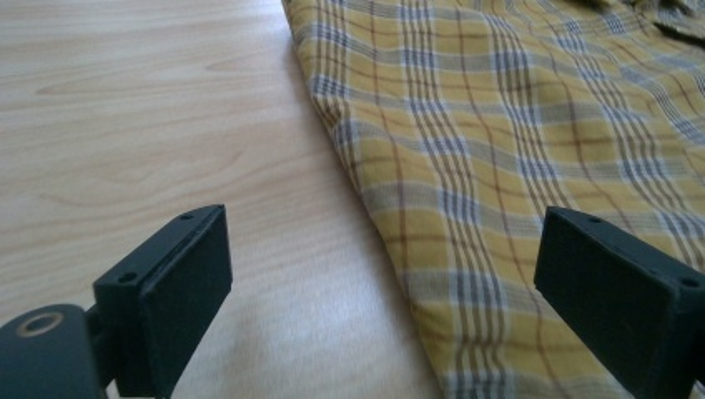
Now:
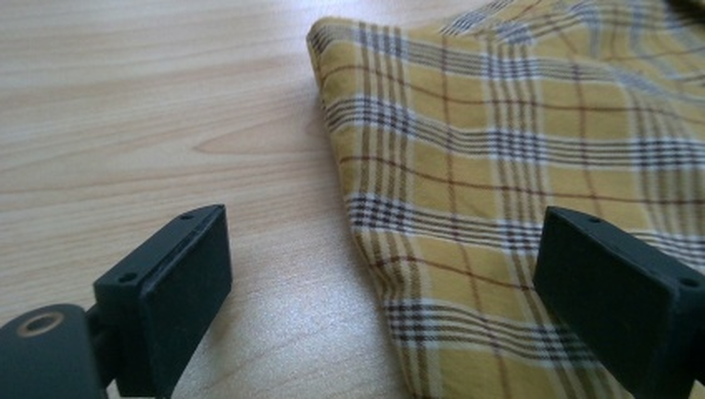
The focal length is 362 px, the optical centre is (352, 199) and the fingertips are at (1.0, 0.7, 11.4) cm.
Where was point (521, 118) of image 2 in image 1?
[421, 42]
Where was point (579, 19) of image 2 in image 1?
out of view
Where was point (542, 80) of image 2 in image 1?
[435, 20]
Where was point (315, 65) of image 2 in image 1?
[286, 10]
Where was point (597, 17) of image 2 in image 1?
out of view
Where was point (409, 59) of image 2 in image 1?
[348, 6]
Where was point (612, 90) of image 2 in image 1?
[480, 25]
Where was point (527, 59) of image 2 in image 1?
[427, 7]
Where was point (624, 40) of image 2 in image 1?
[501, 3]
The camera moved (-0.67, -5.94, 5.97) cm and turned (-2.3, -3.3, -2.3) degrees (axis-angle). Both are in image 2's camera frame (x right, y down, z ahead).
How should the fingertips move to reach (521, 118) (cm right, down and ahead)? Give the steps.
In image 1: (421, 42)
Lens distortion: small
Without the rotation = (421, 42) rotated by (2.3, 3.3, 2.3) degrees = (451, 26)
Shift in y = 26 − 118 = -92 px
Pixels from centre = 26 − 199 = -173 px
Depth = (focal length × move down − pixels from centre × move ahead) ÷ shift = (362 × (-5.94) − (-173) × 5.97) ÷ (-92) = (-2150.28 − (-1032.81)) ÷ (-92) = -1117.47 ÷ (-92) = 12.1 cm
Right of the camera = (x − centre x) × depth ÷ focal length = (521 − 352) × 12.1 ÷ 362 = 5.6 cm
Down from the camera = (y − centre y) × depth ÷ focal length = (118 − 199) × 12.1 ÷ 362 = -2.7 cm
From the fingertips = (right, down, depth) − fingertips = (5.6, -2.7, 12.1) − (1.0, 0.7, 11.4) = (4.6, -3.4, 0.7) cm
Between the fingers? no
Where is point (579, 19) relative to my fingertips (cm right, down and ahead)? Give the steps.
In image 1: out of view, so can't triangulate
Depth by eye ≈ 14.6 cm
Right of the camera ≈ 9.3 cm
Down from the camera ≈ -7.4 cm
From the fingertips = (right, down, depth) − fingertips = (9.3, -7.4, 14.6) − (1.0, 0.7, 11.4) = (8.3, -8.1, 3.2) cm
Between the fingers? no
